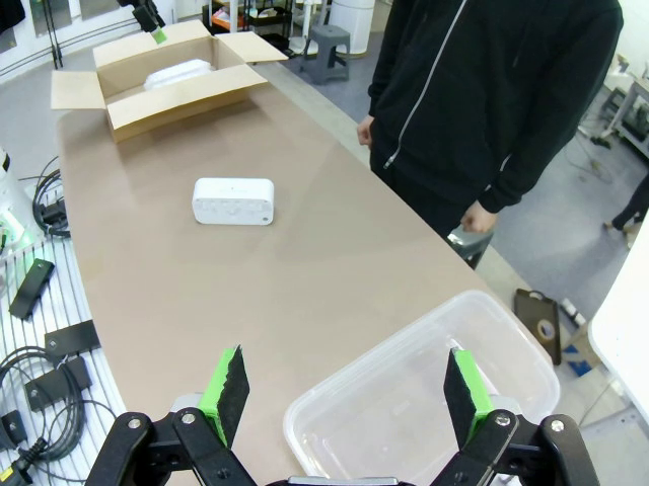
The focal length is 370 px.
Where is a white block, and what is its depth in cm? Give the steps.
Pixel: (232, 201)
Endpoints: (192, 201), (274, 201)
Size in the image = 274 - 192 = 82 px
Real size ≈ 13.7 cm
Distance = focal length * real size / size in the image = 370 * 13.7 / 82 = 61.8 cm
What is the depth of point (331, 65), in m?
2.673
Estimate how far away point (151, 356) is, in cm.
47.1
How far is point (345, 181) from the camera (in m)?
0.730
